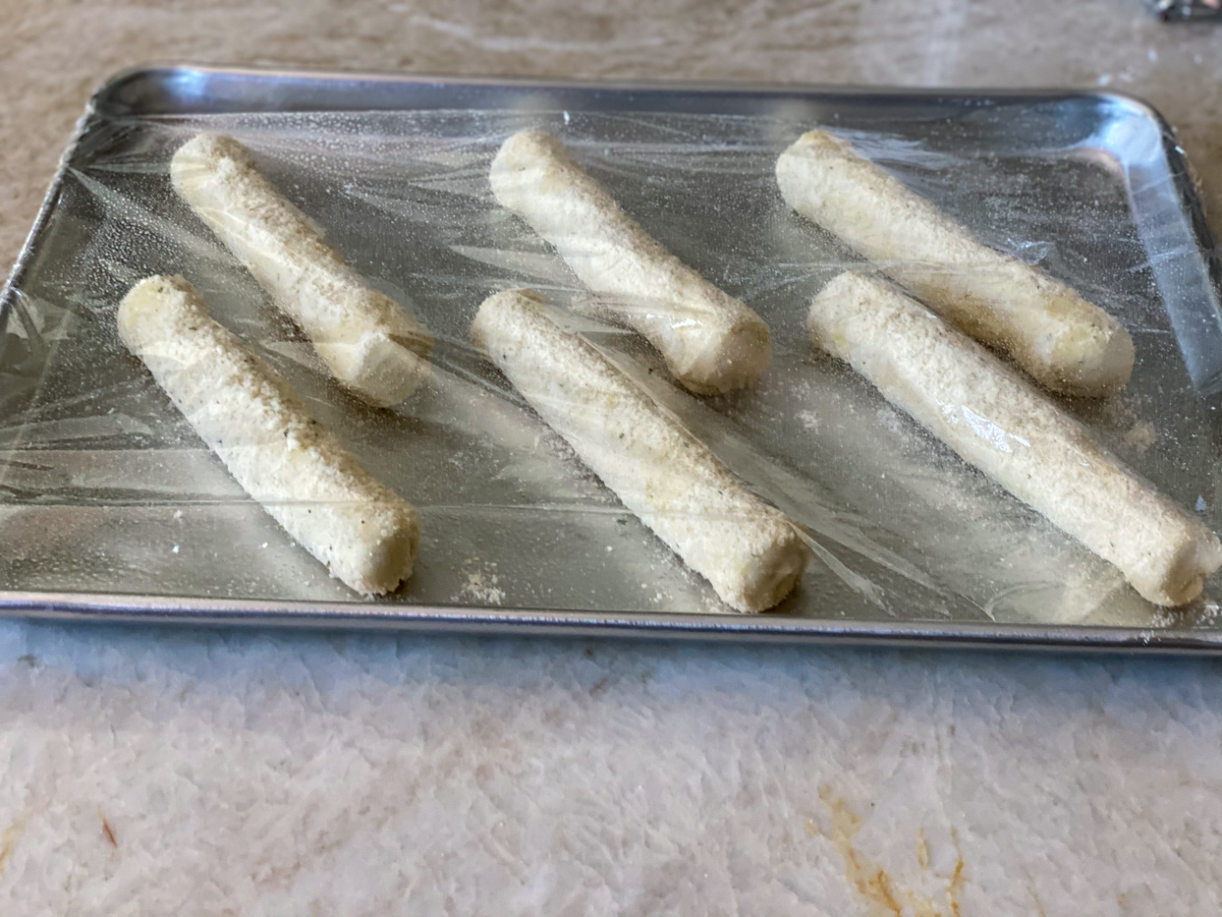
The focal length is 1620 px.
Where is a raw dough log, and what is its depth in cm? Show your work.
Pixel: (957, 270)
Edge pixels: (784, 153), (1126, 380)
Size in pixels = √((1126 - 784)² + (380 - 153)²) = 410 px
True size ≈ 16.5 cm
Distance from the camera = focal length · true size / size in pixels = 1620 · 16.5 / 410 = 65.2 cm
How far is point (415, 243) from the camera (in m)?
0.667
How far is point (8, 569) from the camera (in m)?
0.572
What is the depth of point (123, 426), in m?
0.604
